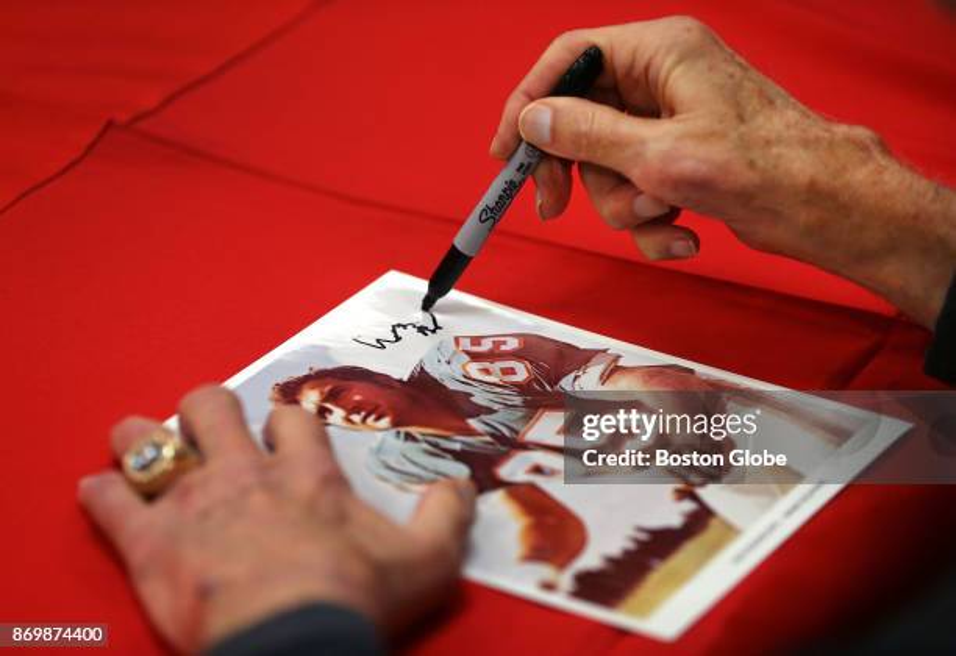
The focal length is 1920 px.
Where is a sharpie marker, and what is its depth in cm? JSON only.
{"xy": [503, 189], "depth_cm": 87.5}
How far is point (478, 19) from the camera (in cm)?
115.4
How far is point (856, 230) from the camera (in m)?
0.816
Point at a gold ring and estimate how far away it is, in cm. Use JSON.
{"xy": [158, 461], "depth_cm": 73.8}
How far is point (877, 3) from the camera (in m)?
1.132
